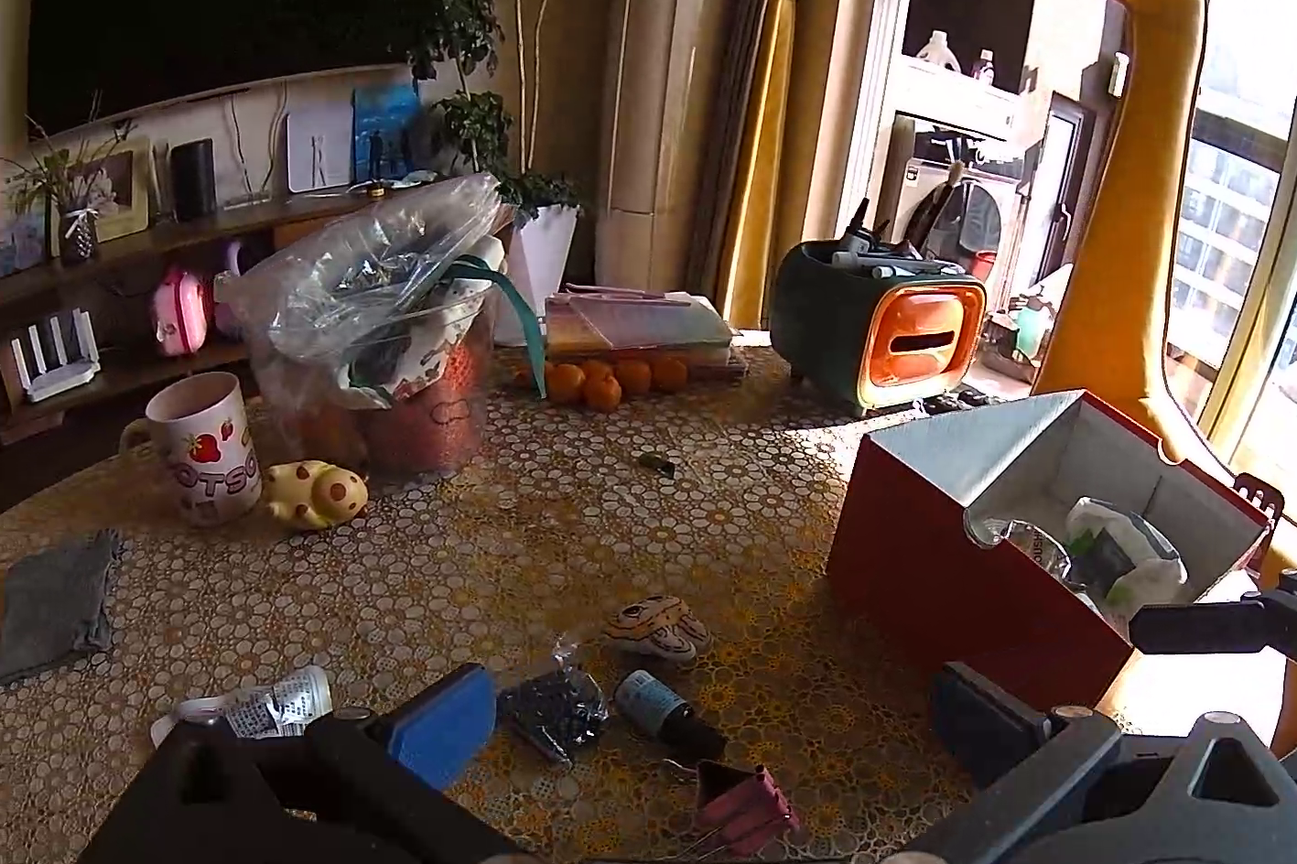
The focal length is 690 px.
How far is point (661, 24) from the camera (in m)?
1.462
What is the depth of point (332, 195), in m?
1.483
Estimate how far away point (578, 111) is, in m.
1.712
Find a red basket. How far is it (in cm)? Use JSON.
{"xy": [393, 335], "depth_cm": 45.8}
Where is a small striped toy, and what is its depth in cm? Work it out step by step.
Location: (655, 626)
Endpoints: (613, 615), (710, 639)
Size in the image = √((710 - 613)² + (639 - 615)²) = 100 px
Actual size ≈ 5.6 cm
Distance = focal length × actual size / size in the image = 690 × 5.6 / 100 = 38.6 cm
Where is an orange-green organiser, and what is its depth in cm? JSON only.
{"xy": [891, 335], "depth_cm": 62.5}
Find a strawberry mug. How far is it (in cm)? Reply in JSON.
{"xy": [205, 459], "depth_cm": 39.5}
